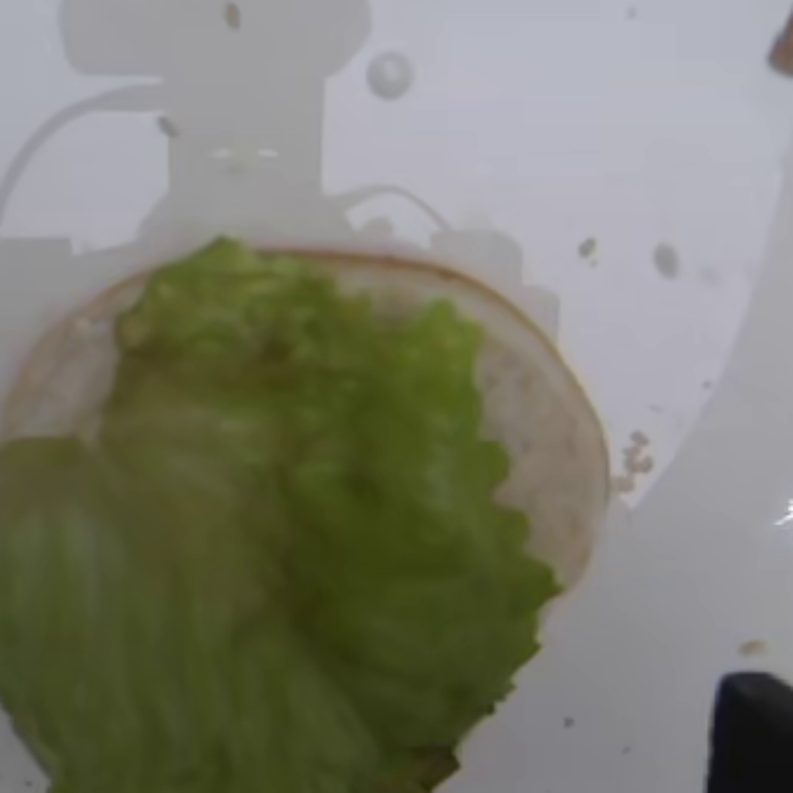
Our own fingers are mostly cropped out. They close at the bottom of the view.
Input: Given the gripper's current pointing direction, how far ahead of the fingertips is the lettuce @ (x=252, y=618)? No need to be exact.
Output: 4 centimeters
